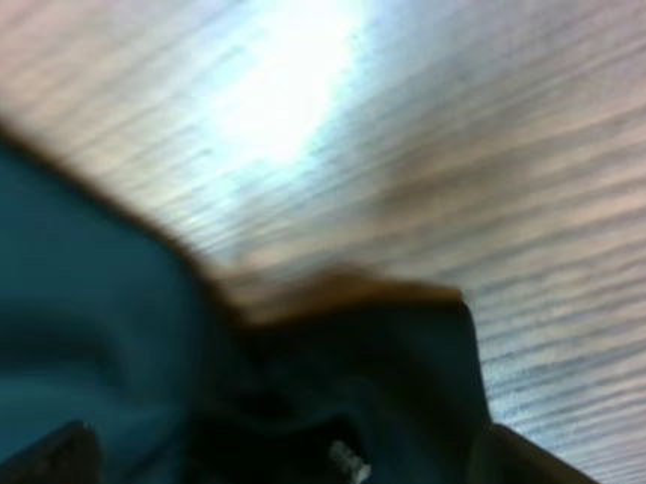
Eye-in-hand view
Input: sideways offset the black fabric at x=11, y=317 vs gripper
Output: left by 4 inches
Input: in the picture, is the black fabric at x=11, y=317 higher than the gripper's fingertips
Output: yes
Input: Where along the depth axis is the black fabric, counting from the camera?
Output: 7 inches
